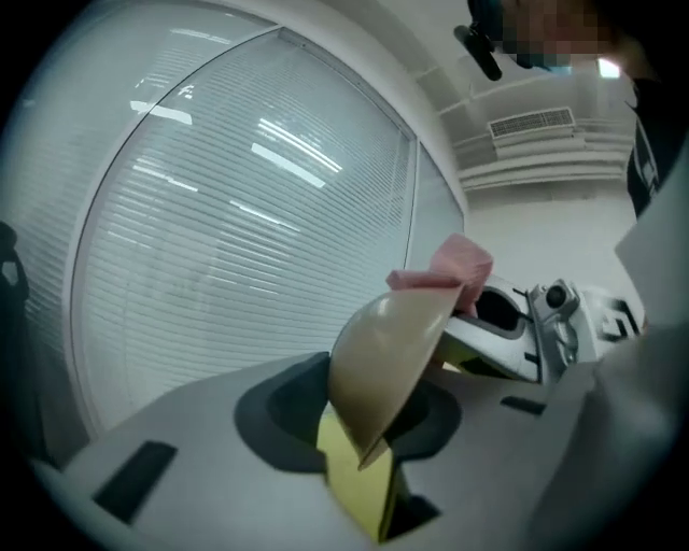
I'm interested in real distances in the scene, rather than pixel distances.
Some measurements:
<question>How far is the spot at (230, 329) located from the spot at (439, 155)? Roughly is fine.</question>
<answer>180 centimetres.</answer>
<question>The spot at (434, 230) or the spot at (454, 221), which one's closer?</question>
<answer>The spot at (434, 230).</answer>
<question>how far away is the spot at (439, 155) from the camera in this shot
Roughly is fine.</question>
<answer>112 centimetres.</answer>
<question>What's the camera depth reading for the spot at (408, 264)? Roughly is fine.</question>
<answer>78 centimetres.</answer>
<question>Could you estimate how far the spot at (366, 252) is from the camera? Roughly is fine.</question>
<answer>61 centimetres.</answer>
